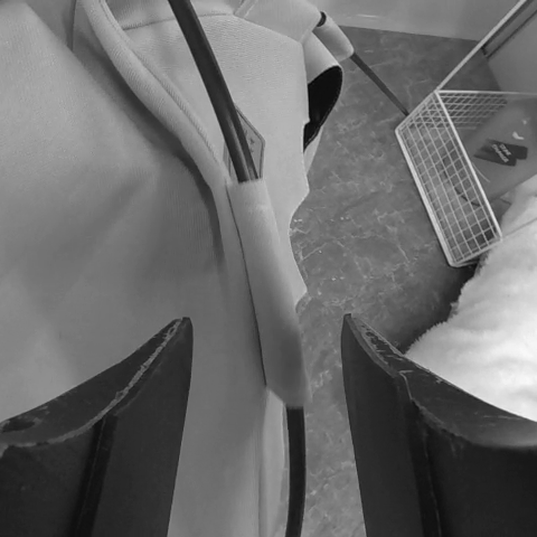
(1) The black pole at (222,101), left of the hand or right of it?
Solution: left
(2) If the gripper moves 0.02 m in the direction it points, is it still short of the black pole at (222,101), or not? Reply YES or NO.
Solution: YES
